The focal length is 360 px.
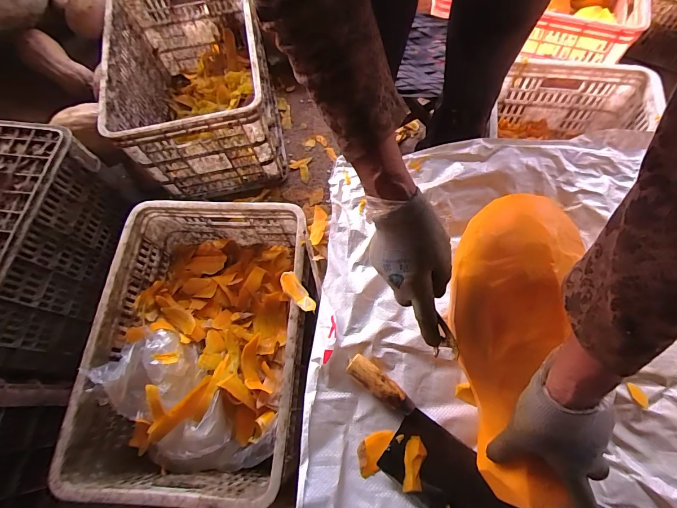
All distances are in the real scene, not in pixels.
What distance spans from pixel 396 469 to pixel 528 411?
19.1cm

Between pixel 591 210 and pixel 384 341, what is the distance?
392 millimetres

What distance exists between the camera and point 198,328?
0.717 metres

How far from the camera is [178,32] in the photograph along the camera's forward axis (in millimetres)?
1160

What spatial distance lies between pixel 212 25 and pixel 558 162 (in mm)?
1102

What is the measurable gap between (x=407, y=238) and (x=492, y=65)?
0.396 meters

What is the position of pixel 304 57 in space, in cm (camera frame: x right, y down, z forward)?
(-2.8, -17.1, 31.8)

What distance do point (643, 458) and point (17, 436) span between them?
100.5cm

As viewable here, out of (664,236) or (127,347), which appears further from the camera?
(127,347)

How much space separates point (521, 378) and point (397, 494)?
0.692 ft

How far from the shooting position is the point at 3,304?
65.1 centimetres

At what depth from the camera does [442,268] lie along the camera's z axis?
1.195ft

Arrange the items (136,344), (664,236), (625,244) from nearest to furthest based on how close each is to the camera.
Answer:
(664,236) → (625,244) → (136,344)

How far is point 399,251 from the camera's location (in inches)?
14.15

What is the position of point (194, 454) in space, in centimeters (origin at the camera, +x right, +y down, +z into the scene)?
(-25.0, 35.3, 63.3)

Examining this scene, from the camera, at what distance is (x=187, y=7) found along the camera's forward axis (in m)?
1.102

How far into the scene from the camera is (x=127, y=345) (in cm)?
67.1

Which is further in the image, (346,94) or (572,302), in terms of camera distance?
(346,94)

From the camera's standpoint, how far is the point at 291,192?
1.060 metres

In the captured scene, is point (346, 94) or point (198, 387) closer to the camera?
point (346, 94)

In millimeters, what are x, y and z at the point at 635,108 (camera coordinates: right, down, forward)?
(691, -337, 792)

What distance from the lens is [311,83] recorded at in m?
0.331

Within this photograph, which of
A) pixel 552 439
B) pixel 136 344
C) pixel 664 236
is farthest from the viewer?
pixel 136 344
